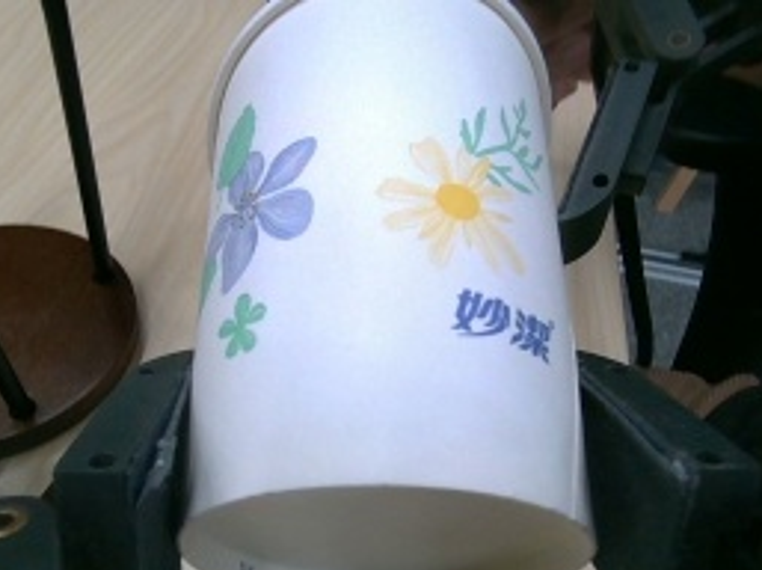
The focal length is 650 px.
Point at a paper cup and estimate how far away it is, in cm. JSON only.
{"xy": [386, 497], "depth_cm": 6.6}
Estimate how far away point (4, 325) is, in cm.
23.0
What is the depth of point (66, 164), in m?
0.313
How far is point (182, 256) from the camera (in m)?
0.276
